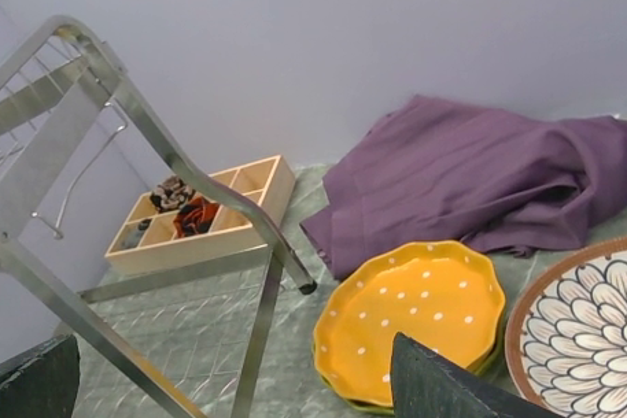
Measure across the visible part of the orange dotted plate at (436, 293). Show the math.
Actual size ≈ 19.2 cm
Edge pixels: (315, 361), (497, 282)
Size in pixels = √((497 − 315)² + (361 − 282)²) = 198 px
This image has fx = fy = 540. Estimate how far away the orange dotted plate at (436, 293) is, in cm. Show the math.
Depth = focal length × actual size / size in pixels = 540 × 19.2 / 198 = 52.4 cm
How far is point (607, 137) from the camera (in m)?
0.51
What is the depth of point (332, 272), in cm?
65.1
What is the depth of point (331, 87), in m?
0.76
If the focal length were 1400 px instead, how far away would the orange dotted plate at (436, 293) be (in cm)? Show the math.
Depth = focal length × actual size / size in pixels = 1400 × 19.2 / 198 = 135.8 cm
